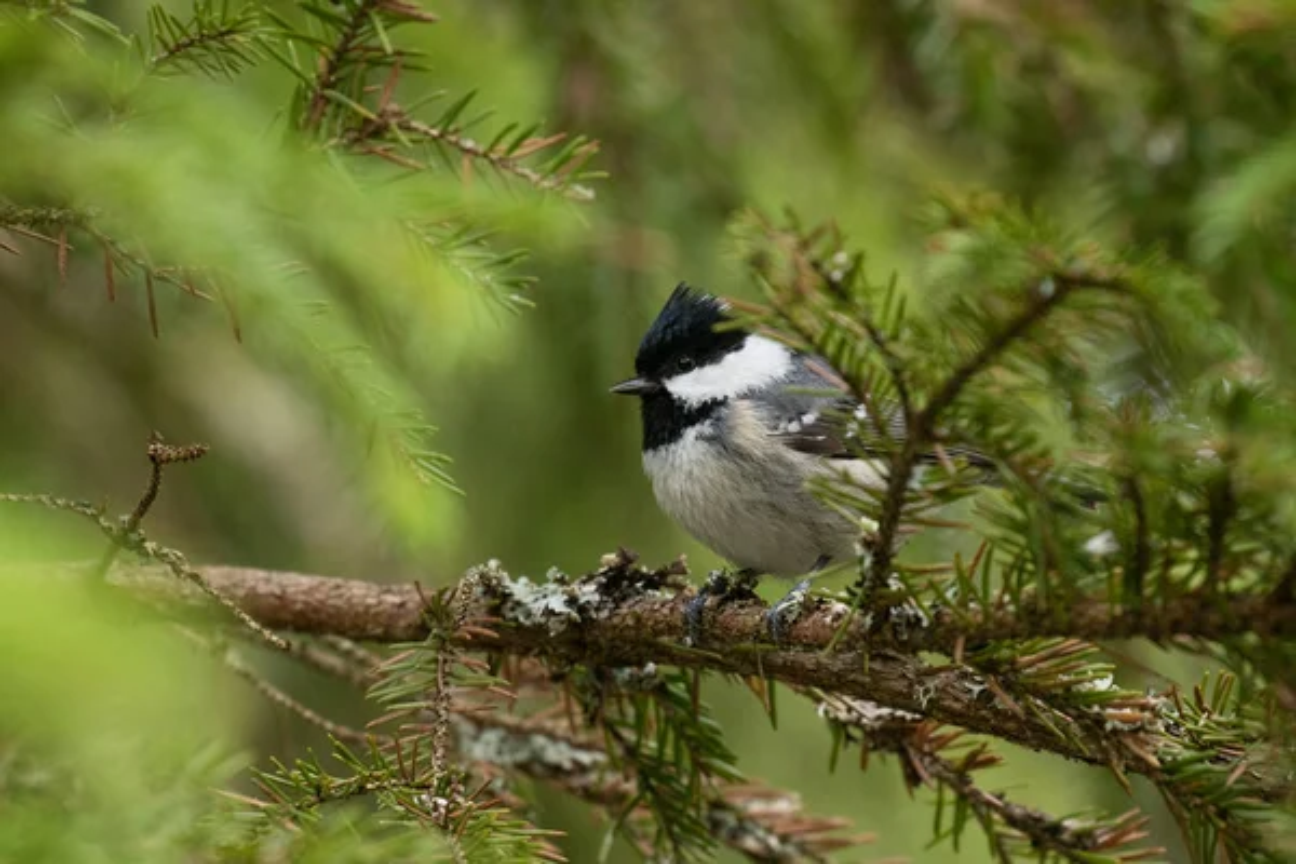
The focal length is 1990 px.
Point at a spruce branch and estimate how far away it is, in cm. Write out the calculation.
Position in the image: (657, 636)
Edge pixels: (113, 575), (1279, 783)
Size in pixels = sqrt((1279 - 113)**2 + (783 - 575)**2) = 1184 px
Real size ~ 18.0 cm
Depth = focal length * real size / size in pixels = 1990 * 18.0 / 1184 = 30.3 cm
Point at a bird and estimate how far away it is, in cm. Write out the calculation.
Position in the image: (750, 443)
Edge pixels: (668, 301), (824, 564)
Size in pixels = sqrt((824 - 668)**2 + (564 - 301)**2) = 306 px
Real size ~ 5.8 cm
Depth = focal length * real size / size in pixels = 1990 * 5.8 / 306 = 37.7 cm
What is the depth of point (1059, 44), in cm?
39.4
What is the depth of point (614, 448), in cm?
42.5
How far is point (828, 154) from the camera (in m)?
0.430
